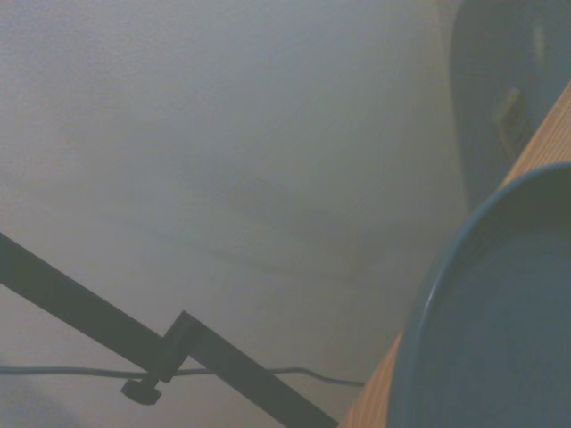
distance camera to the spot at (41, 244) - 20.0 inches.
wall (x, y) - (222, 134)
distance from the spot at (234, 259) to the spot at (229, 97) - 7.1 inches.
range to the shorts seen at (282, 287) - Not in frame.
